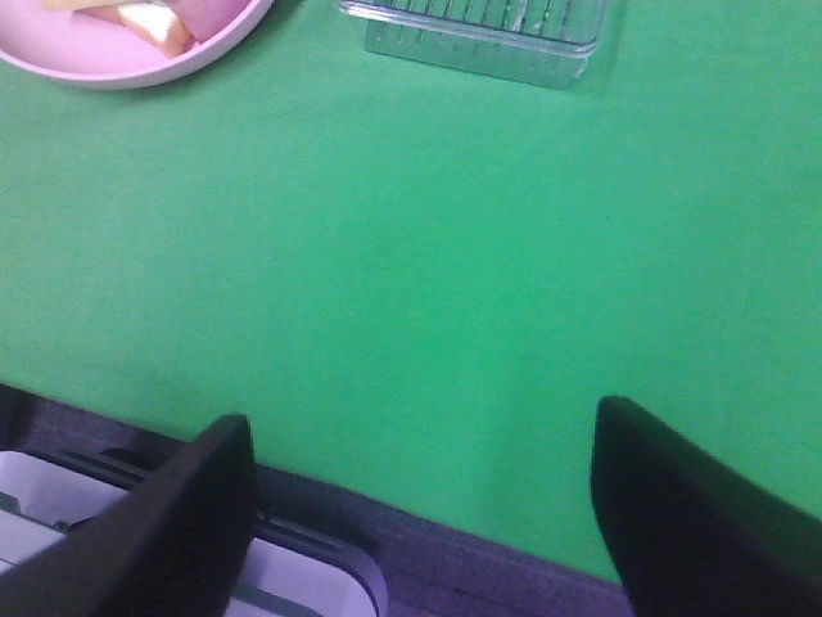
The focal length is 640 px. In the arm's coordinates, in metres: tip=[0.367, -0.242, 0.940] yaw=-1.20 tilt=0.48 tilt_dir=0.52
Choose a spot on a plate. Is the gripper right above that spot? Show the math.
Plate: at (69, 48)
Where the gripper would land: (432, 392)
Gap right in the picture ~ -0.204 m
Gap up in the picture ~ 0.190 m
Picture right, in the arm's axes = (cos(yaw), sin(yaw)) = (cos(-1.20), sin(-1.20)) = (0.362, -0.932)
Picture up, in the arm's axes = (-sin(yaw), cos(yaw)) = (0.932, 0.362)
Move = gap right * picture right + gap up * picture up = -0.204 * (0.362, -0.932) + 0.190 * (0.932, 0.362) = (0.103, 0.259) m
New position = tip + move = (0.367, -0.242) + (0.103, 0.259) = (0.470, 0.017) m
Length of the move = sqrt(0.103**2 + 0.259**2) = 0.279 m
Lined up (within 0.02 m)? 0.279 >= 0.02, so no
